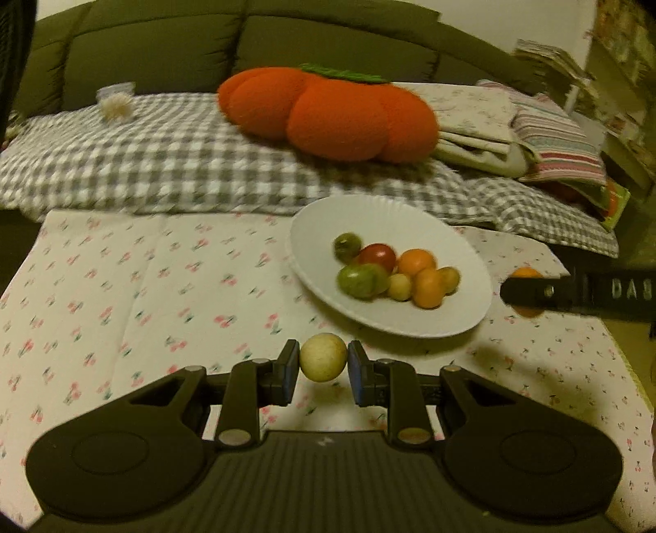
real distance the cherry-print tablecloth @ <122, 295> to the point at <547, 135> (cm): 85
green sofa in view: yes
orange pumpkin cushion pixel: <328, 113>
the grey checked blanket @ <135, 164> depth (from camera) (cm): 31
